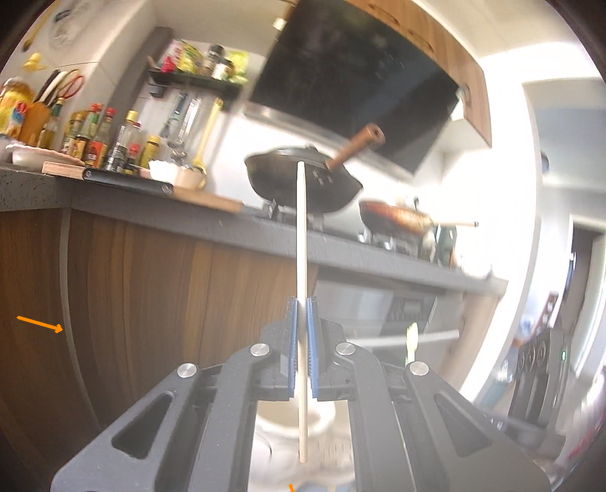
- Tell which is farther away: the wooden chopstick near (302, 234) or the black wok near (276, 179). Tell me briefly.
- the black wok
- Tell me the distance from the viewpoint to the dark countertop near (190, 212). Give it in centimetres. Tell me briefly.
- Close to 30.0cm.
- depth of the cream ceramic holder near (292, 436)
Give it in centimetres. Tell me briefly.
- Depth: 12.9cm.
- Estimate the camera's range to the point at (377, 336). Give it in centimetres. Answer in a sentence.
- The point at (377, 336) sits about 50.5cm away.
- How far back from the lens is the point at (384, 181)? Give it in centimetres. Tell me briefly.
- Close to 111.0cm.
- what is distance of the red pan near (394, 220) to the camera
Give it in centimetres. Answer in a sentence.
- It's roughly 74.9cm from the lens.
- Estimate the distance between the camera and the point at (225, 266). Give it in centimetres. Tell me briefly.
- Depth: 35.8cm.
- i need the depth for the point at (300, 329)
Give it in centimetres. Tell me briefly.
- About 11.4cm.
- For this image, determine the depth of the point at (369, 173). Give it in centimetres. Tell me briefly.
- 107.3cm or so.
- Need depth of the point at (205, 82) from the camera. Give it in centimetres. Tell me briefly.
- 65.9cm or so.
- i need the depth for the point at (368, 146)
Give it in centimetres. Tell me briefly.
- About 36.2cm from the camera.
